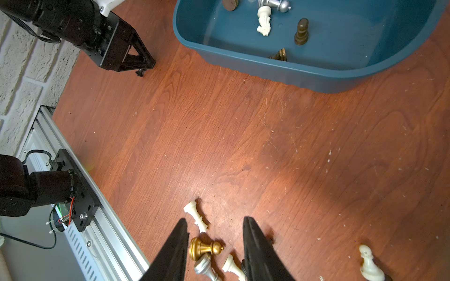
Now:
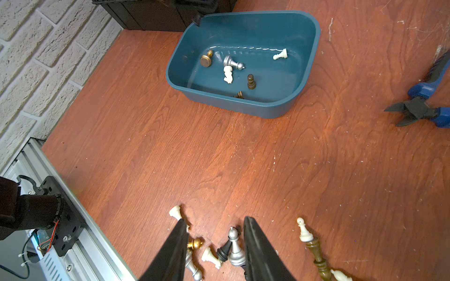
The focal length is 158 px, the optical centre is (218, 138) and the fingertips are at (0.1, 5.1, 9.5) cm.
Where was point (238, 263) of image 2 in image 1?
out of view
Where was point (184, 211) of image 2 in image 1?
[201, 206]
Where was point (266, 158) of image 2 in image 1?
[317, 153]
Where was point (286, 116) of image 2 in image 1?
[356, 89]
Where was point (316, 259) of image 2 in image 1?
out of view
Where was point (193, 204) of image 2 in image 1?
[212, 200]
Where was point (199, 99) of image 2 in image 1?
[220, 61]
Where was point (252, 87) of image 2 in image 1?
[302, 41]
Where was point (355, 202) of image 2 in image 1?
out of view
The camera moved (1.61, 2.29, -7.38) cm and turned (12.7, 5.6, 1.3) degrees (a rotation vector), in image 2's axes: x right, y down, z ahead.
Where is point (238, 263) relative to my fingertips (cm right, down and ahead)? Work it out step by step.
Match in image 1: out of view, so can't triangulate
Estimated depth ≈ 20.1 cm
Right of the camera ≈ 2.6 cm
Down from the camera ≈ 14.9 cm
Offset = (right, down, depth) − fingertips = (2.6, 14.9, 20.1) − (0.1, 5.1, 9.5) = (2.5, 9.8, 10.6) cm
Would closing now pinch that exact spot? no
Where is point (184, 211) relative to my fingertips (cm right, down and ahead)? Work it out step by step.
Match in image 1: (201, 206)
Lens distortion: small
Without the rotation = (201, 206) rotated by (-12.7, -5.6, -1.3) degrees = (184, 255)
Disparity in y = 255 − 211 = 44 px
Pixels from centre = 255 − 138 = 117 px
Depth = (focal length × move down − pixels from centre × move ahead) ÷ disparity = (158 × 2.29 − 117 × (-7.38)) ÷ 44 = (361.82 − (-863.46)) ÷ 44 = 1225.28 ÷ 44 = 27.8 cm
Right of the camera ≈ -5.9 cm
Down from the camera ≈ 11.9 cm
Offset = (right, down, depth) − fingertips = (-5.9, 11.9, 27.8) − (0.1, 5.1, 9.5) = (-6.0, 6.8, 18.3) cm
Would closing now pinch that exact spot? no
